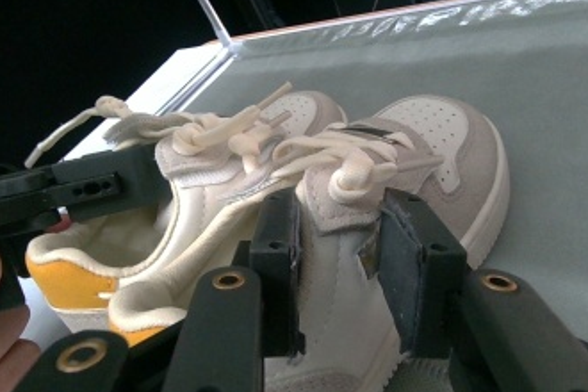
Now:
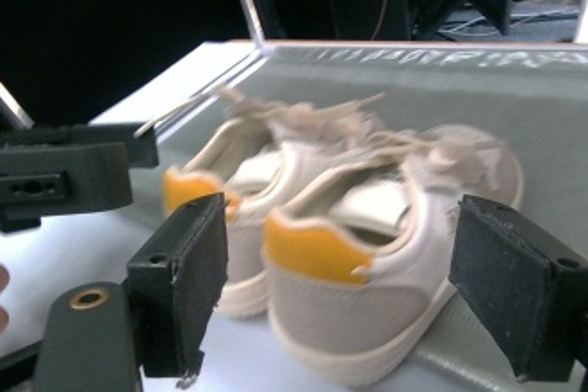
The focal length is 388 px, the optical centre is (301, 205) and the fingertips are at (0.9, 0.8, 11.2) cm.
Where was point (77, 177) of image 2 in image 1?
out of view
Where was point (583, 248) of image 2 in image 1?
out of view
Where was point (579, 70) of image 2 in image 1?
[582, 8]
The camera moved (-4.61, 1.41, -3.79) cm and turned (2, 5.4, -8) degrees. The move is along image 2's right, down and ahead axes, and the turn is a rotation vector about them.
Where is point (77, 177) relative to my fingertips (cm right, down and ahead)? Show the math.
Match in image 1: out of view, so can't triangulate
Depth ≈ 12.8 cm
Right of the camera = (x − centre x) × depth ÷ focal length = (77 − 301) × 12.8 ÷ 388 = -7.4 cm
Down from the camera = (y − centre y) × depth ÷ focal length = (177 − 205) × 12.8 ÷ 388 = -0.9 cm
From the fingertips = (right, down, depth) − fingertips = (-7.4, -0.9, 12.8) − (0.9, 0.8, 11.2) = (-8.3, -1.7, 1.6) cm
Would closing now pinch that exact spot? no
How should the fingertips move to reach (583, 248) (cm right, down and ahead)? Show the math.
Match in image 1: out of view, so can't triangulate
Depth ≈ 17.5 cm
Right of the camera ≈ 12.9 cm
Down from the camera ≈ 1.9 cm
From the fingertips = (right, down, depth) − fingertips = (12.9, 1.9, 17.5) − (0.9, 0.8, 11.2) = (12.0, 1.1, 6.3) cm
Would closing now pinch that exact spot? no
